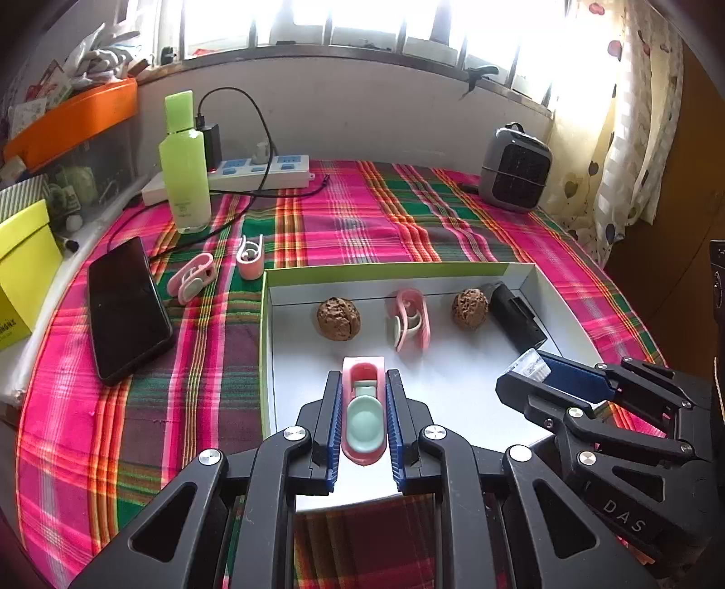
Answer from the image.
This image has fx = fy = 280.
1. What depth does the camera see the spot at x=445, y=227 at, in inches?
12.5 inches.
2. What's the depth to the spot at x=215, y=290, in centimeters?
20.6 centimeters.
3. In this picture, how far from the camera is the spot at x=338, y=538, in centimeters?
10.6 centimeters.
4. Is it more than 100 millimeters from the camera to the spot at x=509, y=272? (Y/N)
Y.
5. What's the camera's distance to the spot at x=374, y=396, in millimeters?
109 millimeters.
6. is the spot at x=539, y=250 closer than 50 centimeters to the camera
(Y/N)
Y.
